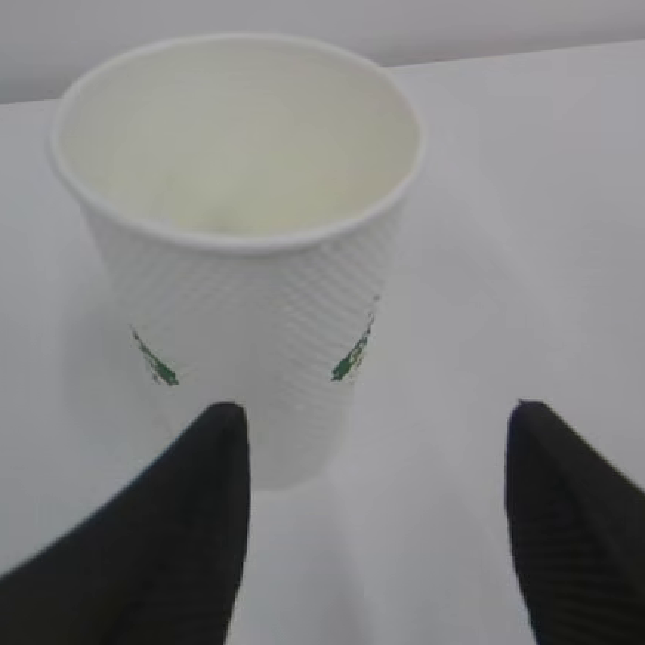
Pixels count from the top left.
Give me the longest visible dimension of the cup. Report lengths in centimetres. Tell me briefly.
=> around 10.2cm
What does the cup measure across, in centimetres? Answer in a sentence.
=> It measures about 7.1cm.
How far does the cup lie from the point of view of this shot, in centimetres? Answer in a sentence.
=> The camera is 13.5cm from the cup.
